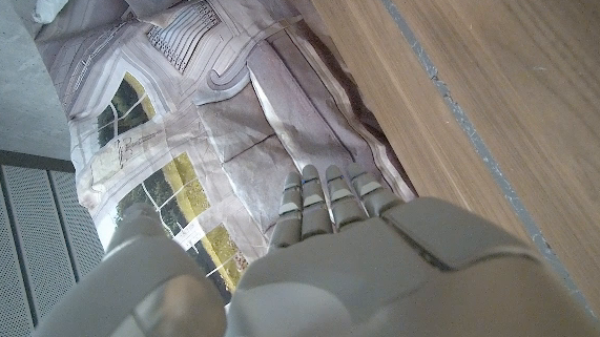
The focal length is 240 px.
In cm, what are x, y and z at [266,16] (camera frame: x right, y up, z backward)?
(-8.4, 34.4, -59.7)

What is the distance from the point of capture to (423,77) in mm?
310

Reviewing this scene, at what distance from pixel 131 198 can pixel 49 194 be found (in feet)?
3.788

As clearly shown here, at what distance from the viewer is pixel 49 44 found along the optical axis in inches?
30.06

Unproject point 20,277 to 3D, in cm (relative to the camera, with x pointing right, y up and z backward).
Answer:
(-123.8, -44.5, -99.1)

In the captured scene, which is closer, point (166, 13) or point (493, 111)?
point (493, 111)

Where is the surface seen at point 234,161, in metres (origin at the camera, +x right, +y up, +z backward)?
(-0.152, 0.015, -0.544)

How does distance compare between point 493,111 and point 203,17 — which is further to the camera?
point 203,17

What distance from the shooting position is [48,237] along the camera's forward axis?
1137 mm

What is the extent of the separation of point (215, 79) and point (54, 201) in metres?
1.301

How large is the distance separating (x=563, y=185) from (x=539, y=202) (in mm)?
34

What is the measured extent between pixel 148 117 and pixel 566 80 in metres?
0.794

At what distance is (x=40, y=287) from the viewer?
1.027 m

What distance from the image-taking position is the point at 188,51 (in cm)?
62.8

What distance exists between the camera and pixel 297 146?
55.6cm

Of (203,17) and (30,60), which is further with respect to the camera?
(30,60)

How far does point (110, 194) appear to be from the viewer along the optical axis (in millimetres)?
563

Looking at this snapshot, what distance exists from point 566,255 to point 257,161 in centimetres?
47.6

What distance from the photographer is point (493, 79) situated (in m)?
0.215

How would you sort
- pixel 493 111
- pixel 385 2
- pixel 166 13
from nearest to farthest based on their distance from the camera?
1. pixel 493 111
2. pixel 385 2
3. pixel 166 13

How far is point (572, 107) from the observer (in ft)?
0.545

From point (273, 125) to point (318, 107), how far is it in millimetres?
117

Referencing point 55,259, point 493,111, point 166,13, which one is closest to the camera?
point 493,111
